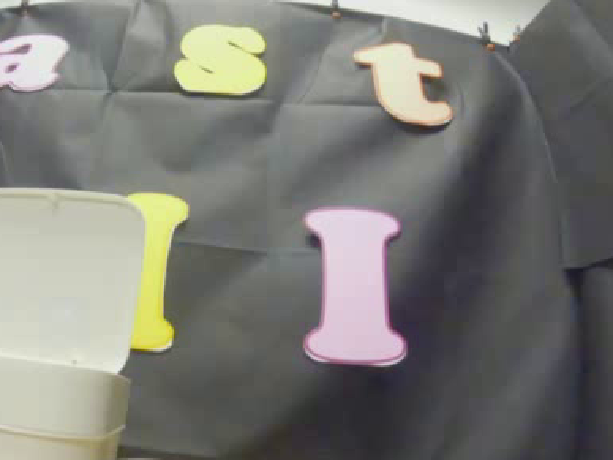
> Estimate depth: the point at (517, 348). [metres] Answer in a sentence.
The z-distance from the camera to the point at (517, 348) is 0.841 m.
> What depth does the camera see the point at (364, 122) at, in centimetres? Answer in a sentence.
In this image, the depth of the point at (364, 122) is roughly 100.6 cm.
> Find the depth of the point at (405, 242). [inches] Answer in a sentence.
Measured from the camera, the point at (405, 242) is 34.5 in away.
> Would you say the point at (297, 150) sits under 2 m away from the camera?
yes
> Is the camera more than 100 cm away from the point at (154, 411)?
no
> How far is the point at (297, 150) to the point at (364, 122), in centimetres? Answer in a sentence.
The 3D distance between the point at (297, 150) and the point at (364, 122) comes to 16.2 cm.
